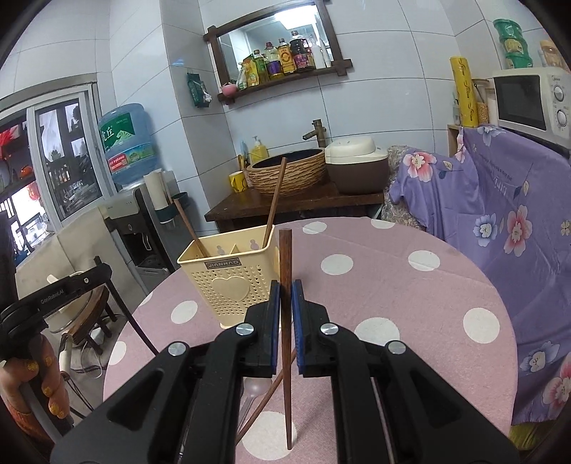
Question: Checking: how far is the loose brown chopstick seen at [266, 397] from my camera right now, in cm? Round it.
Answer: 23 centimeters

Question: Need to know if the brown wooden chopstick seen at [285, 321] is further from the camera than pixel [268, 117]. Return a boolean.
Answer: False

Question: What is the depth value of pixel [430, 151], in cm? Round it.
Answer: 98 centimeters

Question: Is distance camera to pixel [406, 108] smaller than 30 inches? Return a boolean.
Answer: False

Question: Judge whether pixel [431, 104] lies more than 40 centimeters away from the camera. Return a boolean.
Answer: True

